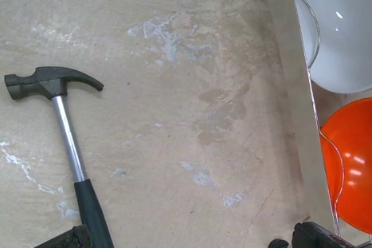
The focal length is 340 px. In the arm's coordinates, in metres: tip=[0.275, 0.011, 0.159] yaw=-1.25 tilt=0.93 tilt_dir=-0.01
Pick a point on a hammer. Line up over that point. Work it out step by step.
Hammer: pixel (71, 161)
Where the gripper would land: (134, 206)
Offset right in the picture ~ -0.048 m
Offset up in the picture ~ 0.035 m
Picture right, in the arm's axes = (cos(yaw), sin(yaw)) = (cos(-1.25), sin(-1.25)) = (0.315, -0.949)
Picture up, in the arm's axes = (-sin(yaw), cos(yaw)) = (0.949, 0.315)
Move = offset right * picture right + offset up * picture up = -0.048 * (0.315, -0.949) + 0.035 * (0.949, 0.315) = (0.018, 0.057) m
Target = tip + move = (0.275, 0.011) + (0.018, 0.057) = (0.293, 0.068) m
Distance to move = sqrt(0.018**2 + 0.057**2) = 0.060 m
Lined up to begin with (within 0.02 m)? 0.060 >= 0.02, so no
